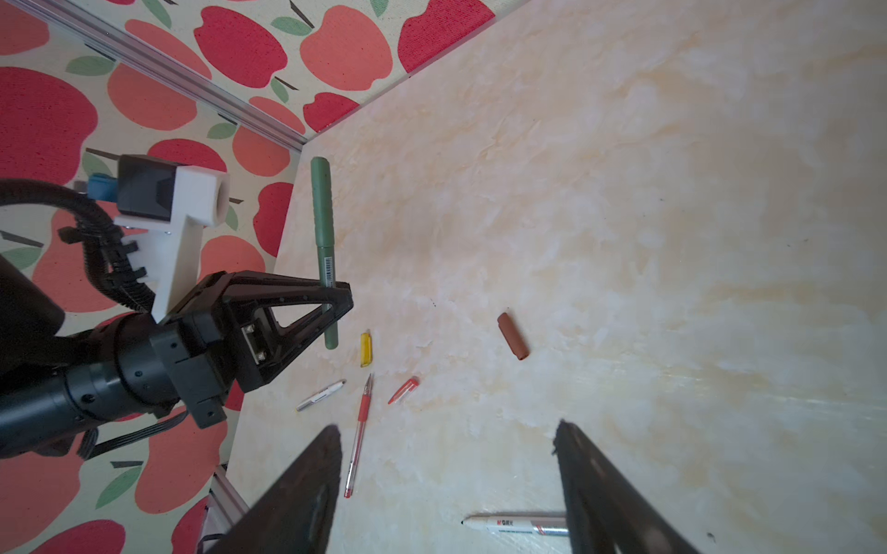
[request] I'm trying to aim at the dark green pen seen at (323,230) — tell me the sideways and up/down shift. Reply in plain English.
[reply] Before approaching the dark green pen seen at (323,230), the arm must first move 82 millimeters left and 17 millimeters up.
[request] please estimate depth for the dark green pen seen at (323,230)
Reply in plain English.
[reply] The distance from the camera to the dark green pen seen at (323,230) is 203 millimeters.
